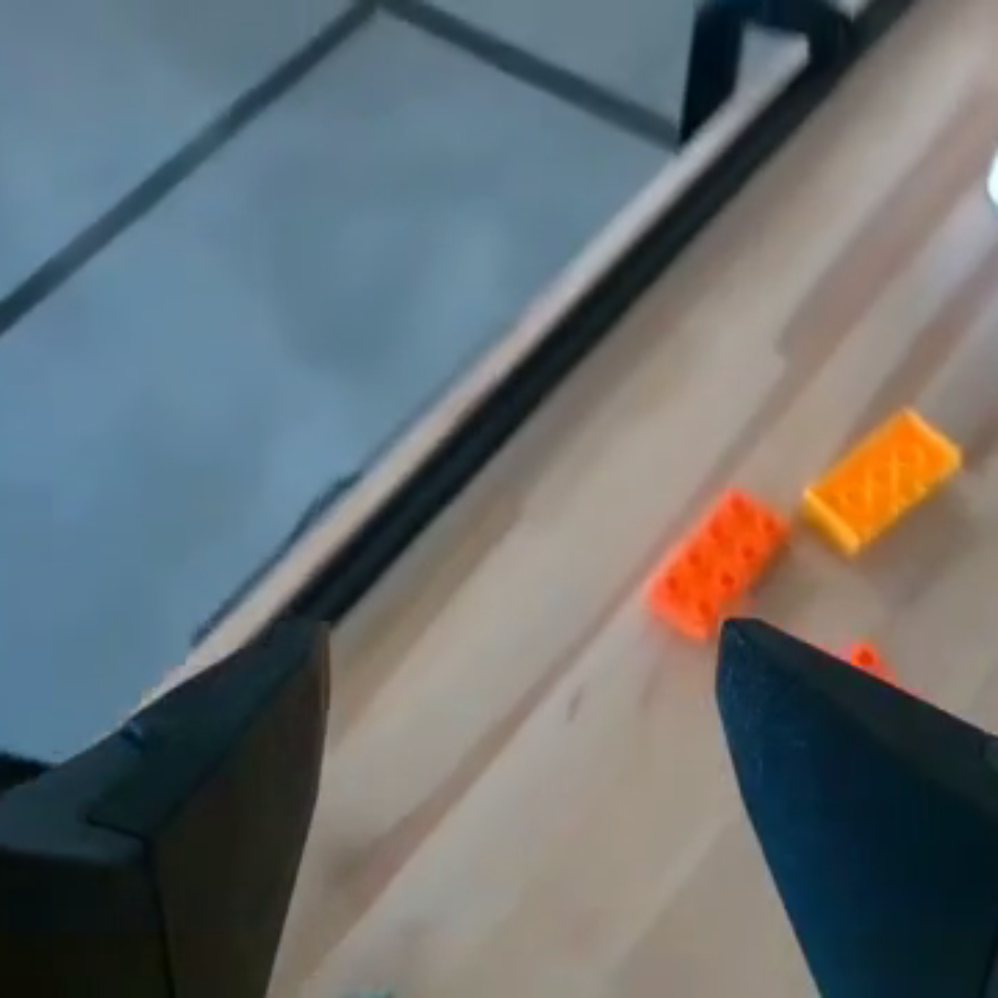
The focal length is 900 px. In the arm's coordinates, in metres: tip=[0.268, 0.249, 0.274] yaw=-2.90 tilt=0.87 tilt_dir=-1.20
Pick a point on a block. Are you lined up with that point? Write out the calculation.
Block: pixel (899, 467)
Spot straight below the gripper: (598, 899)
Error right in the picture ≈ 0.146 m
Error up in the picture ≈ 0.170 m
Picture right, in the arm's axes = (cos(yaw), sin(yaw)) = (cos(-2.90), sin(-2.90)) = (-0.971, -0.239)
Picture up, in the arm's axes = (-sin(yaw), cos(yaw)) = (0.239, -0.971)
Move = error right × picture right + error up × picture up = 0.146 × (-0.971, -0.239) + 0.170 × (0.239, -0.971) = (-0.101, -0.200) m
Target = tip + move = (0.268, 0.249) + (-0.101, -0.200) = (0.167, 0.049) m
Distance to move = √((-0.101)² + (-0.200)²) = 0.224 m
Lined up (within 0.02 m)? 0.224 ≥ 0.02, so no
